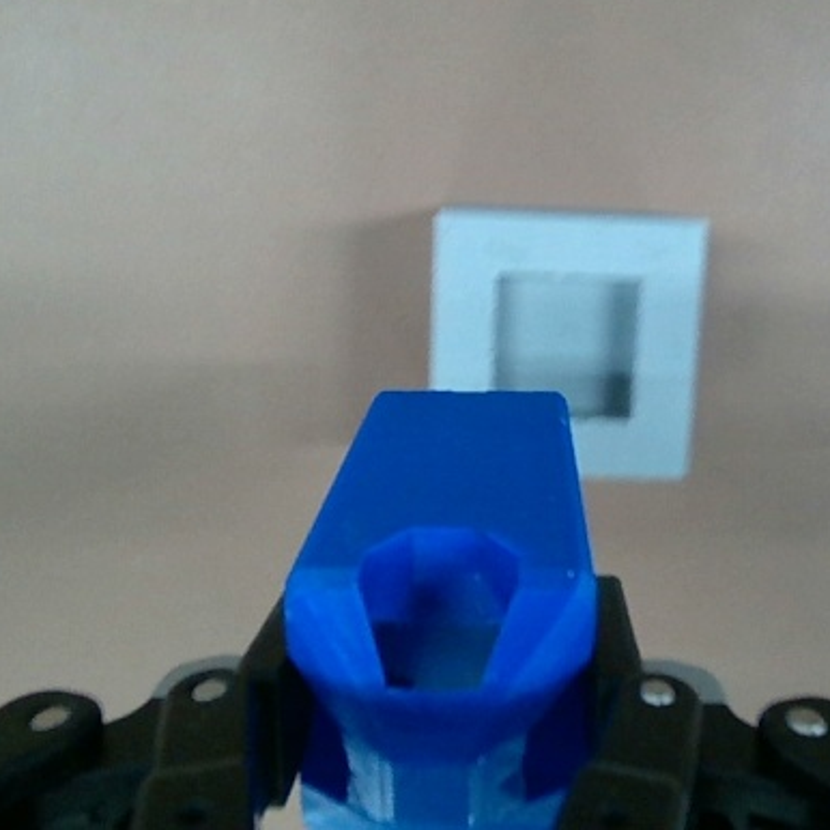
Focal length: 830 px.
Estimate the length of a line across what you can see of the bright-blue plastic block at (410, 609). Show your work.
True size ≈ 4.6 cm
Opposite edges: (284, 609), (594, 609)
Apparent size = 594 - 284 = 310 px
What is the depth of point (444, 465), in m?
0.159
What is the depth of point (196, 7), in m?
0.330
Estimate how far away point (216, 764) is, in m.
0.086
